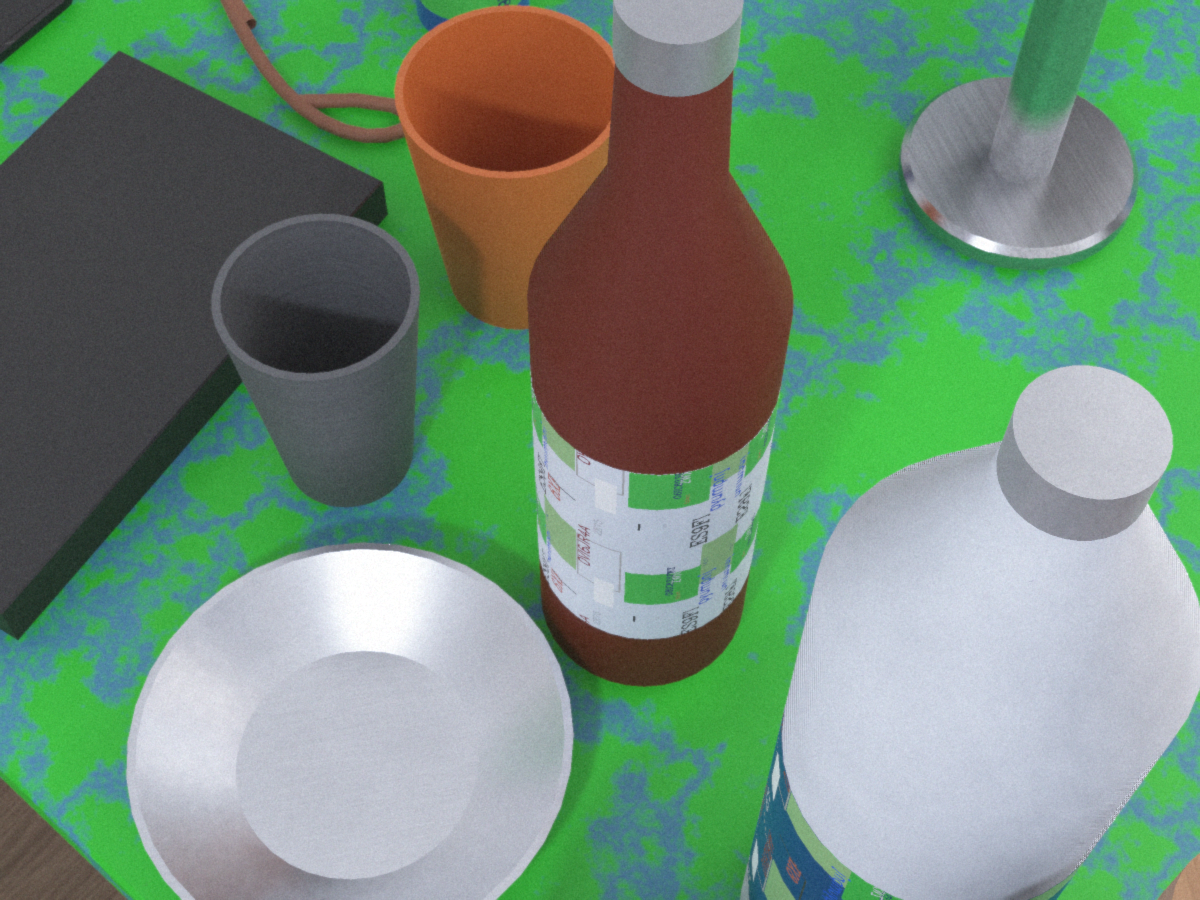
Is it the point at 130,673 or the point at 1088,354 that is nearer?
the point at 130,673

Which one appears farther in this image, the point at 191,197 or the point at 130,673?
the point at 191,197

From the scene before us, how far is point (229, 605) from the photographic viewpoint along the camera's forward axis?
63.6cm

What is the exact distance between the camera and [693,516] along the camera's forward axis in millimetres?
542

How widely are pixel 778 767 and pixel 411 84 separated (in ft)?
1.019

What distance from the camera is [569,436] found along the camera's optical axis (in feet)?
1.703

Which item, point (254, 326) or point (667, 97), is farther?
point (254, 326)

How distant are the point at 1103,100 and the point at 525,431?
1.017 ft

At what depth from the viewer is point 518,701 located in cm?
62.7

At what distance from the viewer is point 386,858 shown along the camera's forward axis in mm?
607

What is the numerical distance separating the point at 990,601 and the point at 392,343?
0.290 m

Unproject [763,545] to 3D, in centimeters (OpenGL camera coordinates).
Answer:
(6.2, -3.6, -67.6)

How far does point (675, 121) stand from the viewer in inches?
16.67

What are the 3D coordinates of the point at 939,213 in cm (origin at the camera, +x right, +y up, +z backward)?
(14.2, 9.9, -74.4)

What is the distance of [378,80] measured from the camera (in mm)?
800

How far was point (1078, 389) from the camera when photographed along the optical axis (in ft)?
1.118

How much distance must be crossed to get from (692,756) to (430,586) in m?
0.112
